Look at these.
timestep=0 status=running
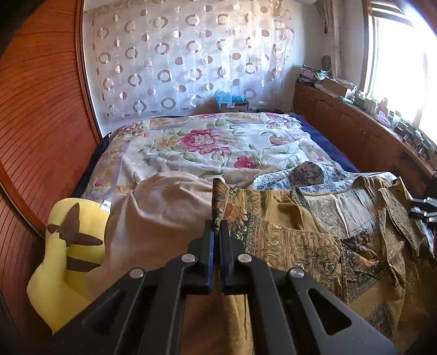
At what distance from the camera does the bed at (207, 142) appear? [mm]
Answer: around 899 millimeters
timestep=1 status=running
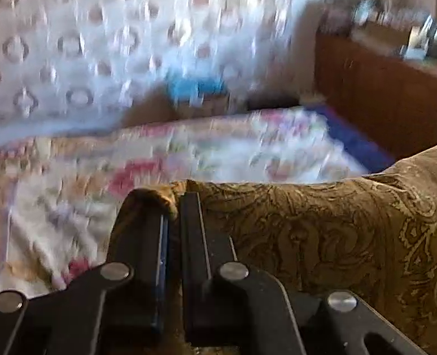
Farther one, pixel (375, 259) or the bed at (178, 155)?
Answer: the bed at (178, 155)
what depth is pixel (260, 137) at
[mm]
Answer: around 1343 millimeters
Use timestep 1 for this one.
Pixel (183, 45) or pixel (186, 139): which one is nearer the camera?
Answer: pixel (186, 139)
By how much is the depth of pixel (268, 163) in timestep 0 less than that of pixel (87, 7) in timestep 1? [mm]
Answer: 856 millimeters
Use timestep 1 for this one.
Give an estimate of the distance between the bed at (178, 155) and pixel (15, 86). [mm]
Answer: around 1166 millimeters
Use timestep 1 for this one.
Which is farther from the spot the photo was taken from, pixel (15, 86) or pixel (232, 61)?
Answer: pixel (232, 61)
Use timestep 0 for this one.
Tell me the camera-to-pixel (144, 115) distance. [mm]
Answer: around 1656 millimeters
